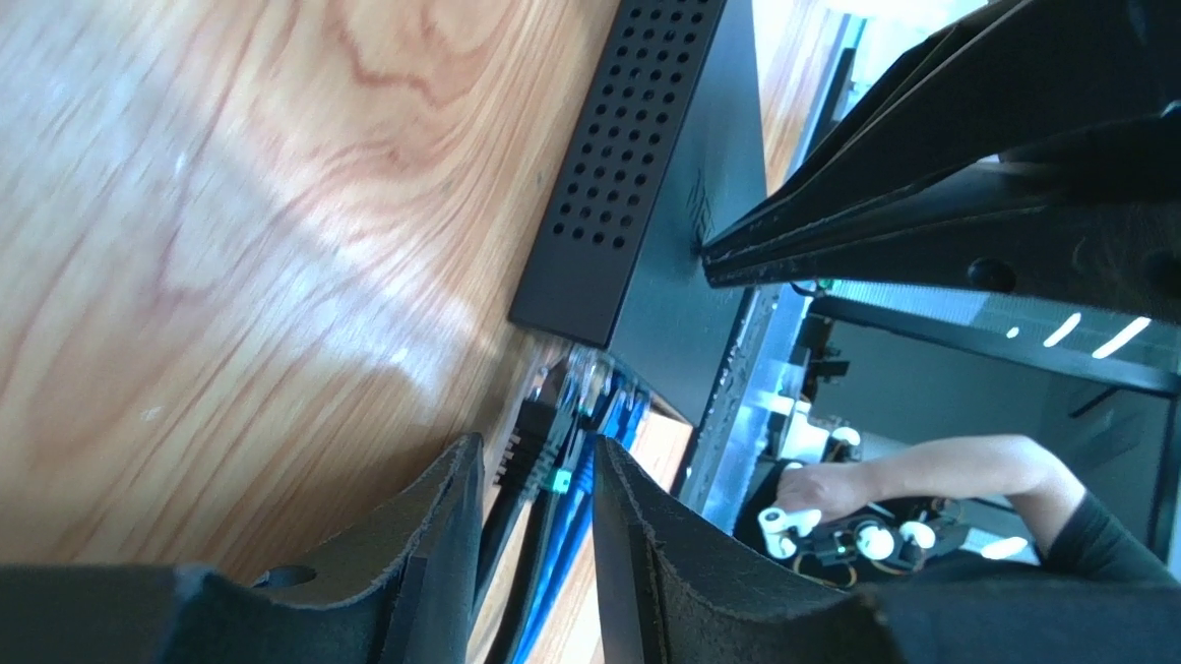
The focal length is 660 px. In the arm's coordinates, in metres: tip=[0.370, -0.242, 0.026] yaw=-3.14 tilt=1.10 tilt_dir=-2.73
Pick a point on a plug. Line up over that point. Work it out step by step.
Plug: at (540, 445)
Where the gripper would land: (527, 453)
Error right in the image ≈ 0.005 m
Error up in the image ≈ 0.000 m
Image right, in the arm's axes = (cos(yaw), sin(yaw)) = (cos(-3.14), sin(-3.14)) = (-1.000, -0.002)
Image up, in the arm's axes = (-sin(yaw), cos(yaw)) = (0.002, -1.000)
Move = error right * image right + error up * image up = 0.005 * (-1.000, -0.002) + 0.000 * (0.002, -1.000) = (-0.005, 0.000) m
Goal = tip + move = (0.370, -0.242) + (-0.005, 0.000) = (0.365, -0.242) m
Distance to move = sqrt((-0.005)^2 + 0.000^2) = 0.005 m
Lined up before the move (within 0.02 m)? 0.005 < 0.02, so yes
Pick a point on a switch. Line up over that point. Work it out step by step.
Switch: at (651, 168)
Where the gripper would land: (527, 453)
Error right in the image ≈ 0.037 m
Error up in the image ≈ 0.058 m
Image right, in the arm's axes = (cos(yaw), sin(yaw)) = (cos(-3.14), sin(-3.14)) = (-1.000, -0.002)
Image up, in the arm's axes = (-sin(yaw), cos(yaw)) = (0.002, -1.000)
Move = error right * image right + error up * image up = 0.037 * (-1.000, -0.002) + 0.058 * (0.002, -1.000) = (-0.037, -0.058) m
Goal = tip + move = (0.370, -0.242) + (-0.037, -0.058) = (0.333, -0.300) m
Distance to move = sqrt((-0.037)^2 + (-0.058)^2) = 0.069 m
Lined up before the move (within 0.02 m)? 0.069 >= 0.02, so no
